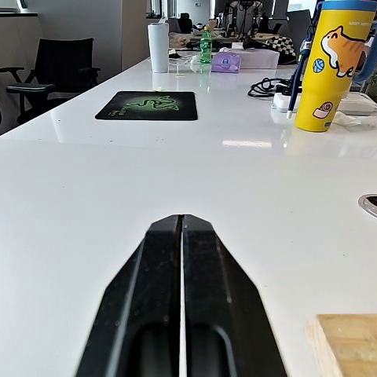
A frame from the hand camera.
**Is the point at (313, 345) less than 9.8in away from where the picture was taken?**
Yes.

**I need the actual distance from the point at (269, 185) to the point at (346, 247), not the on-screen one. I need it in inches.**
About 4.6in apart.

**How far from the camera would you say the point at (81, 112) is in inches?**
Depth: 23.4in.

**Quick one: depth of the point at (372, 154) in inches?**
The camera is 16.3in from the point at (372, 154).

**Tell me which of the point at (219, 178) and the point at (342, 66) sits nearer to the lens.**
The point at (219, 178) is in front.

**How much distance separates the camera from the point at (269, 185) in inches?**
It's about 12.8in away.

